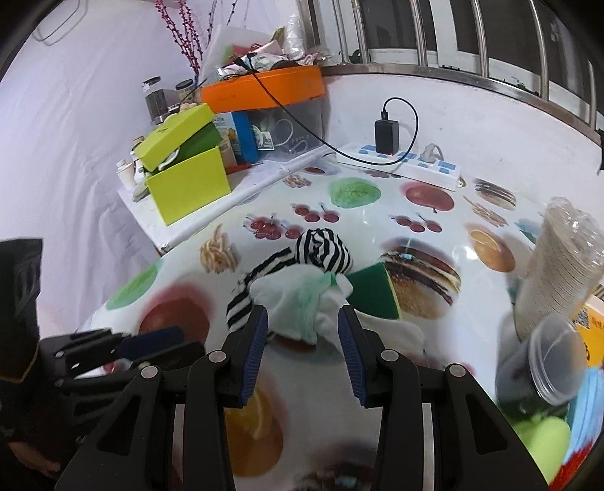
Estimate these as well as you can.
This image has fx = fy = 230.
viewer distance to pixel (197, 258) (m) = 0.267
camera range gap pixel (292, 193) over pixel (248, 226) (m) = 0.061
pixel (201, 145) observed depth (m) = 0.354
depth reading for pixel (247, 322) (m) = 0.102
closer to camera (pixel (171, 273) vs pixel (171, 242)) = pixel (171, 273)
